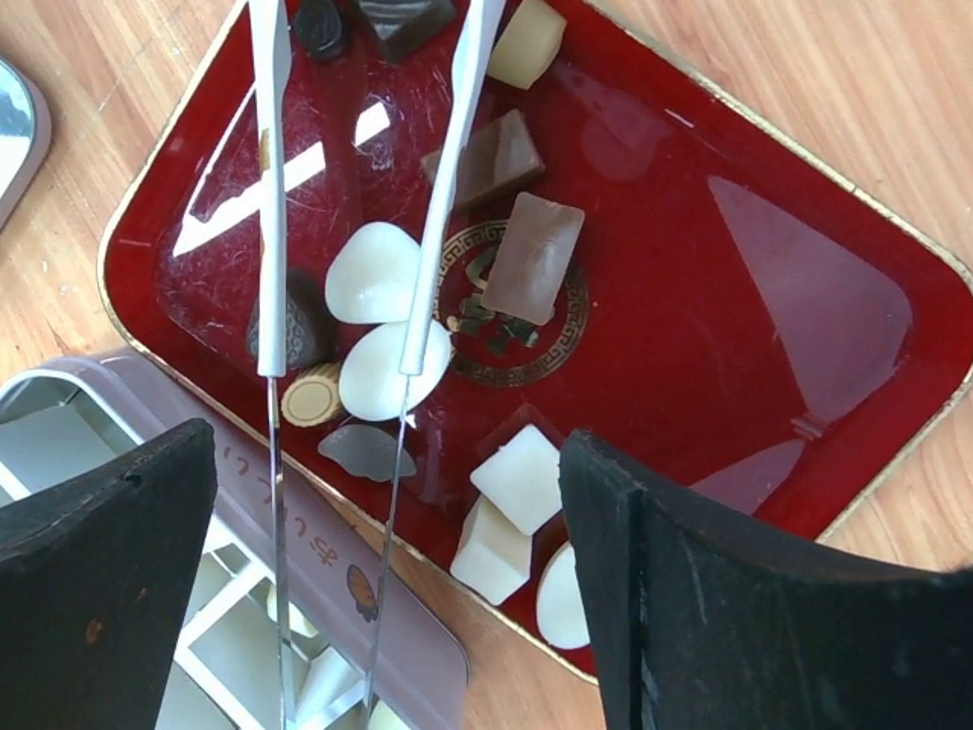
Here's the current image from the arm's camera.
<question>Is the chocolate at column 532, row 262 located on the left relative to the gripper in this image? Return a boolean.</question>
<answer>false</answer>
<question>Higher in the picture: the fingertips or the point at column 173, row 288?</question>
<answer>the point at column 173, row 288</answer>
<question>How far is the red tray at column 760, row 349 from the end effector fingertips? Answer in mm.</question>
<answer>135 millimetres</answer>
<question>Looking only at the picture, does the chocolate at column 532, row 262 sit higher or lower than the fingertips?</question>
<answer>higher</answer>
